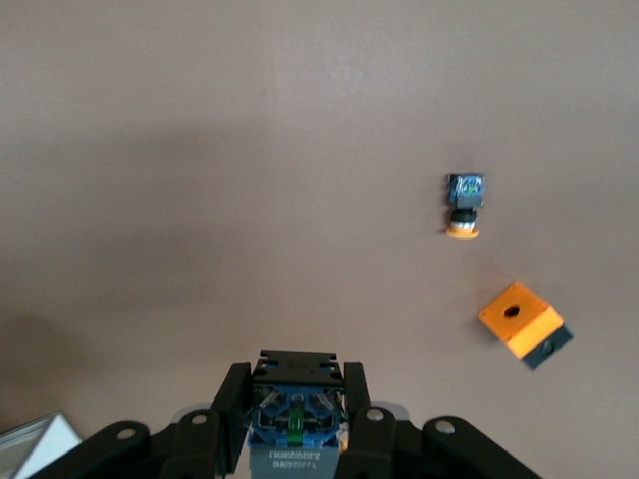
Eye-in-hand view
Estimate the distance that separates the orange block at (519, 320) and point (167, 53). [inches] about 20.4 inches
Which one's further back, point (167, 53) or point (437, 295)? point (437, 295)
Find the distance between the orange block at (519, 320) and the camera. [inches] about 19.8 inches
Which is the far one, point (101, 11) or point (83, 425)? point (83, 425)
